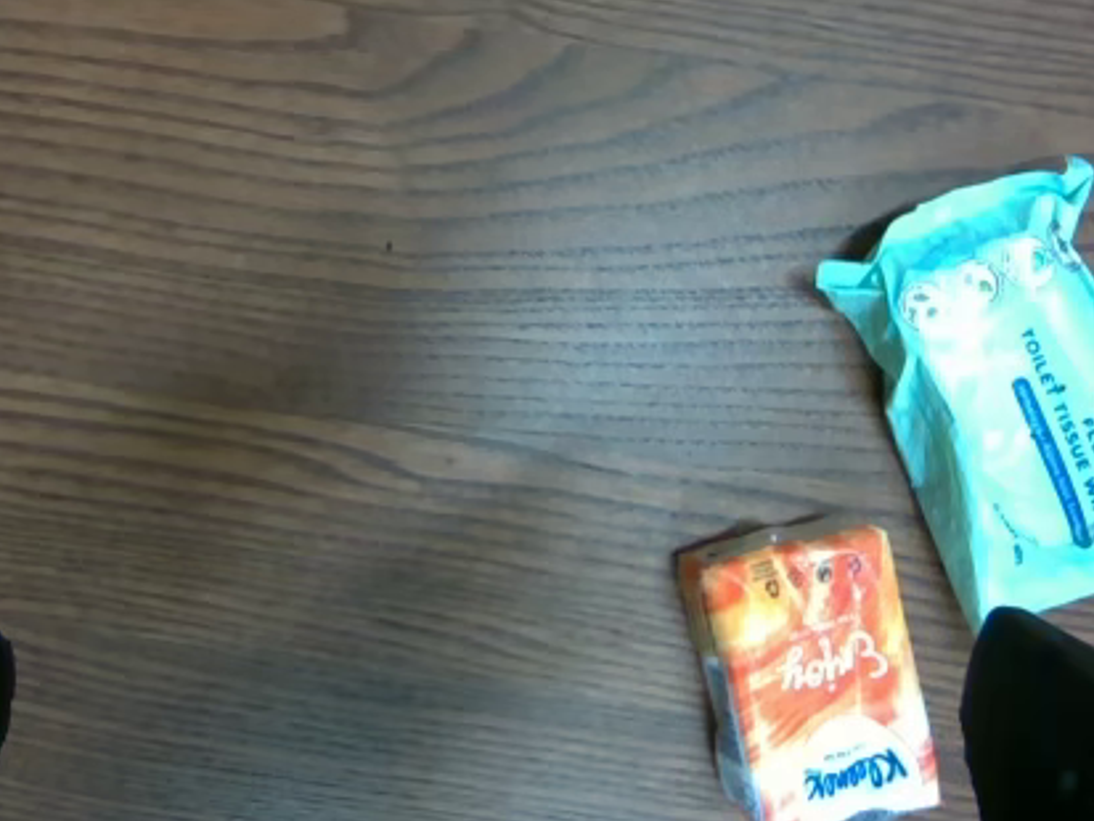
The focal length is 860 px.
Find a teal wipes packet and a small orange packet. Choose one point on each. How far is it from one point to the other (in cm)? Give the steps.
Teal wipes packet: pixel (1066, 488), depth: about 22.7 cm
Small orange packet: pixel (790, 589), depth: about 22.9 cm
Offset in the image plane: about 7.8 cm
Depth offset = 22.9 - 22.7 = 0.2 cm
Distance = sqrt(offset in the image plane^2 + depth offset^2) = sqrt(7.8^2 + 0.2^2) = 7.8 cm
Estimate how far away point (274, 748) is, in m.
0.250
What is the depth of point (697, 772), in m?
0.252
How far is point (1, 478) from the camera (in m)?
0.251
